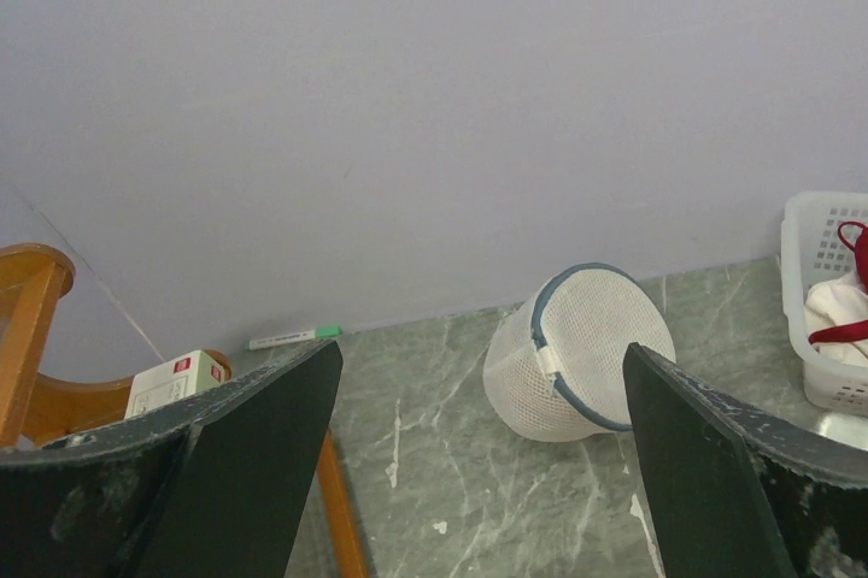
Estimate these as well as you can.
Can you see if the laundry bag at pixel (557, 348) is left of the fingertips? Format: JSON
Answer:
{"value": false}
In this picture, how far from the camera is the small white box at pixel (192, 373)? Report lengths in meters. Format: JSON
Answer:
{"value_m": 0.389}
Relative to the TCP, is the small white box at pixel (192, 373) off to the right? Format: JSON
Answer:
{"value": false}
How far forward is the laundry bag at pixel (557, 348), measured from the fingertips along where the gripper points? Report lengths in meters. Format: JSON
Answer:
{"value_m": 0.162}
